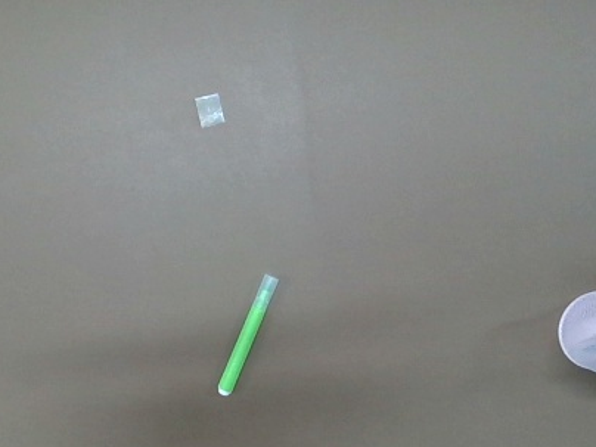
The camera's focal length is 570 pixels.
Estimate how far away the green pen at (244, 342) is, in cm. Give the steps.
True size ≈ 13.0 cm
Endpoints: (222, 394), (272, 277)
Apparent size = √((272 − 222)² + (394 − 277)²) = 127 px
Depth = focal length × true size ÷ apparent size = 570 × 13.0 ÷ 127 = 58.3 cm
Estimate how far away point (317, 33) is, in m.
0.56
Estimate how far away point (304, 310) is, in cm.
58.3
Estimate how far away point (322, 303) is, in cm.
58.1
